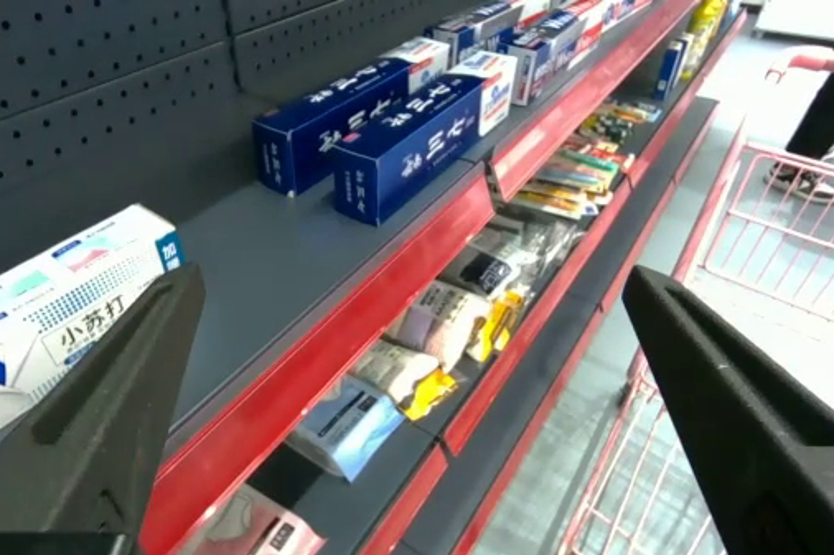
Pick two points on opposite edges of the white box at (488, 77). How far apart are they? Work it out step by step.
Physical size ≈ 6.3 cm
Endpoints: (476, 52), (507, 114)
Size in pixels = √((507 − 476)² + (114 − 52)²) = 69 px
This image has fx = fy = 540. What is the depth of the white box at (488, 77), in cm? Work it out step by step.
Distance = focal length × physical size ÷ size in pixels = 540 × 6.3 ÷ 69 = 49.3 cm
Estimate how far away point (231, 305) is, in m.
0.332
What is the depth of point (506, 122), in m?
0.524
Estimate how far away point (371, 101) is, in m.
0.456
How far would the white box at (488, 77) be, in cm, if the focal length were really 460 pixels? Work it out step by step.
Distance = focal length × physical size ÷ size in pixels = 460 × 6.3 ÷ 69 = 42.0 cm
